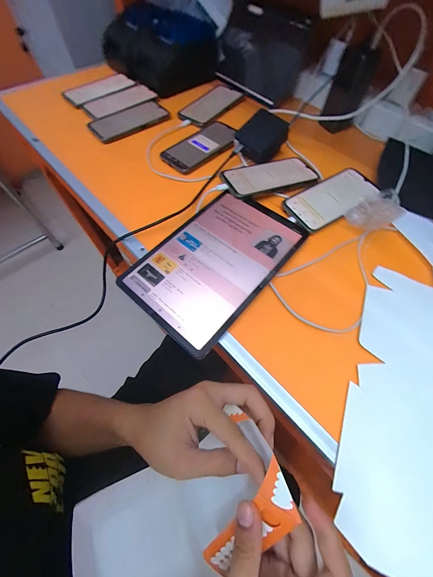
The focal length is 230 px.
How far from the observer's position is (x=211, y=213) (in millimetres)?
384

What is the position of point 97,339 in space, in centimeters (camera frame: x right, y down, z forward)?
(-34.4, 14.8, 67.5)

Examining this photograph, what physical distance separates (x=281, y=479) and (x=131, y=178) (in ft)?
4.182

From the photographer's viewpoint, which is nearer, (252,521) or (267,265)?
(252,521)

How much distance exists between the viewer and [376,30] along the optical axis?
15.94 inches

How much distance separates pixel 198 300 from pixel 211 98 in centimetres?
57.7

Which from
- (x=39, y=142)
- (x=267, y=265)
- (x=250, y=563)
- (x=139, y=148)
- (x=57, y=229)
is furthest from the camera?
(x=57, y=229)

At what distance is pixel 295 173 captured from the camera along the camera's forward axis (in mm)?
426

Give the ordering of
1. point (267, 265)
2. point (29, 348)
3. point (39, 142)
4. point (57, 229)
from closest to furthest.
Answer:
point (267, 265)
point (39, 142)
point (29, 348)
point (57, 229)

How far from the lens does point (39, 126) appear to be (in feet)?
2.950

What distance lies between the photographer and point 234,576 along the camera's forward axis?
16.2 centimetres

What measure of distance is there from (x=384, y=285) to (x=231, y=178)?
0.295 m

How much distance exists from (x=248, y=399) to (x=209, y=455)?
5.6 cm

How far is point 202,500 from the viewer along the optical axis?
275 millimetres

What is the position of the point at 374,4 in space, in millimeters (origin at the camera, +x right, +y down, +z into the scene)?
(211, -379, 312)

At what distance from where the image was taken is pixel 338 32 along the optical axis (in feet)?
1.633

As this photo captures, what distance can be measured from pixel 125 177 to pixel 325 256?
1.125 meters

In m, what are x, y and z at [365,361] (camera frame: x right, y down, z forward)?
(0.179, 0.088, 0.281)

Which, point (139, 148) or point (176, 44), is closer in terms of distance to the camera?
point (176, 44)

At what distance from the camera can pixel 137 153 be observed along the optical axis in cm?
90.1

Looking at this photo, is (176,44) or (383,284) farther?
(176,44)

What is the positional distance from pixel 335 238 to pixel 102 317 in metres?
0.633

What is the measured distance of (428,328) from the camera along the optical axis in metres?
0.310
